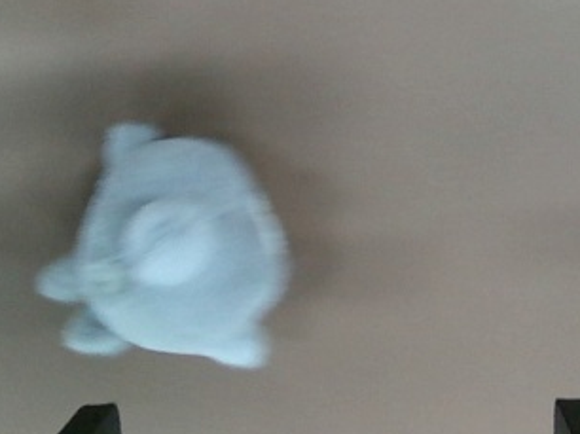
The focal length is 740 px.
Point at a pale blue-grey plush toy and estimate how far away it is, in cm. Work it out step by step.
Position in the image: (179, 266)
Opposite edges: (146, 346), (196, 138)
Size in the image = sqrt((196 - 146)^2 + (346 - 138)^2) = 214 px
True size ≈ 9.2 cm
Distance = focal length * true size / size in the image = 740 * 9.2 / 214 = 31.8 cm
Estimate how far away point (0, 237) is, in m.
0.362
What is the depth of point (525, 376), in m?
0.367
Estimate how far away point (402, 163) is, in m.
0.344
